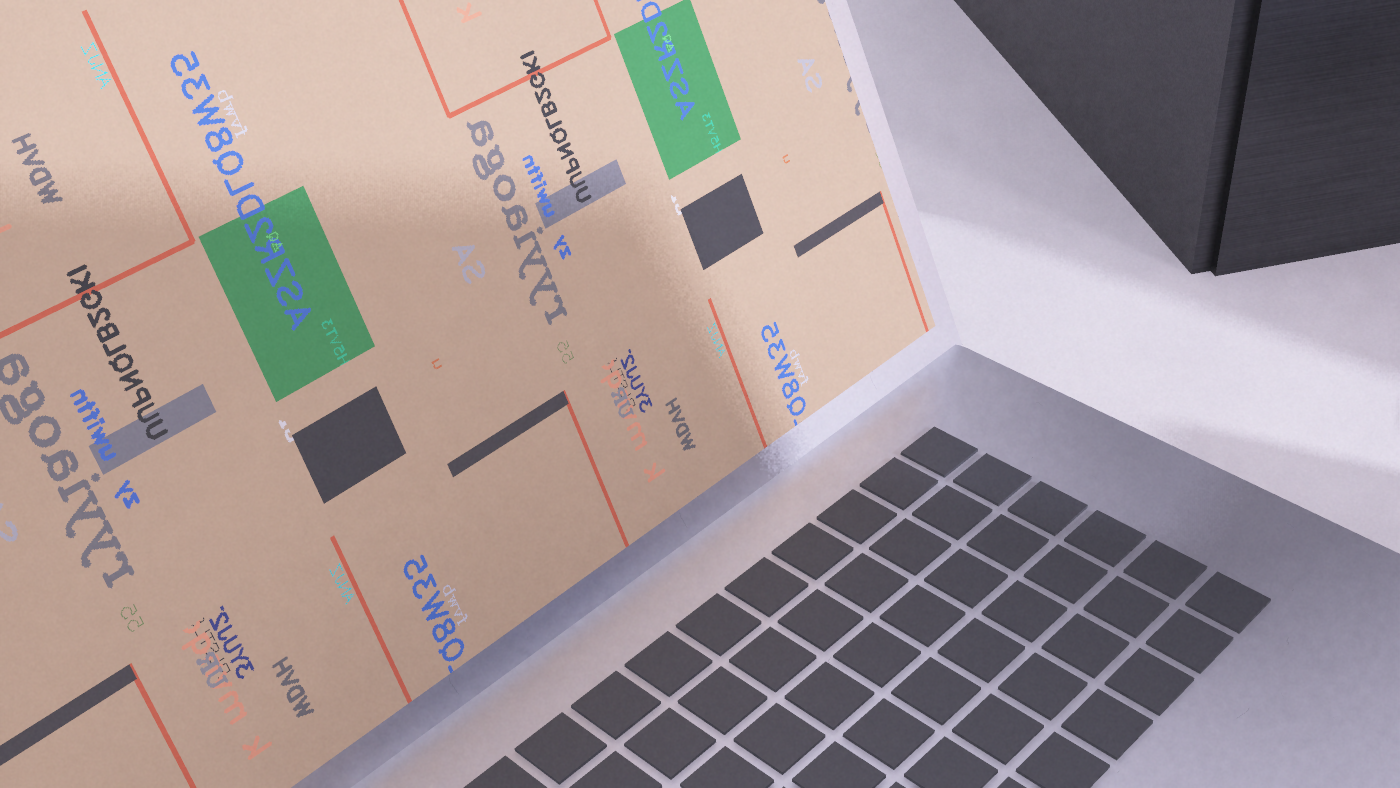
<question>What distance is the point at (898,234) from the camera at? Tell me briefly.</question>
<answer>Depth: 555 millimetres.</answer>
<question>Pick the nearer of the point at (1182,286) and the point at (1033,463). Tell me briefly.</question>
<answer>The point at (1033,463), by the look of it.</answer>
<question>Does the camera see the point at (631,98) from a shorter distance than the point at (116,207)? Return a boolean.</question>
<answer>false</answer>
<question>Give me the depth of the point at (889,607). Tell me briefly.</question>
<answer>480 millimetres from the camera.</answer>
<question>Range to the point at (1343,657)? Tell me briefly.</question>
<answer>Around 461 millimetres.</answer>
